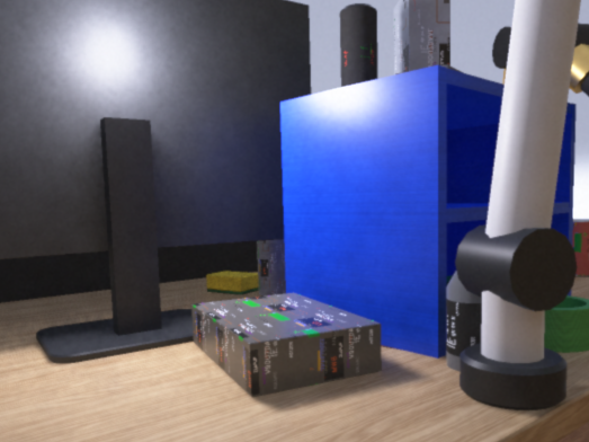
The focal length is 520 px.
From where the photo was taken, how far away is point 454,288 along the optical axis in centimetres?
51.3

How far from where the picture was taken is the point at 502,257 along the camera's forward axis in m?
0.410

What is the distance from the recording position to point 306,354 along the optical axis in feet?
1.582

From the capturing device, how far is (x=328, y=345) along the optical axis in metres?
0.491

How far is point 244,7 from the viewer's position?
30.76 inches

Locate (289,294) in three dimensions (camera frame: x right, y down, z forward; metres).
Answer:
(-0.006, 0.098, 0.692)

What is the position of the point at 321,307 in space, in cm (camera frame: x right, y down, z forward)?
(3.2, 10.1, 60.5)

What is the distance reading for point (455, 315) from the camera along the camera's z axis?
51.2cm

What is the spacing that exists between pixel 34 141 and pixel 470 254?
511 mm

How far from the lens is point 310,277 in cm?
70.3

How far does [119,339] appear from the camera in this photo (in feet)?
2.118

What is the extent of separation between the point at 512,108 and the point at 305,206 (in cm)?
32.7

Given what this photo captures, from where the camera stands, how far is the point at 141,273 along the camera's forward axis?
0.680 m

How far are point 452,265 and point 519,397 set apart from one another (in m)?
0.543

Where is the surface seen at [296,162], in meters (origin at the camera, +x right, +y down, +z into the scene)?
(0.004, -0.078, 0.714)
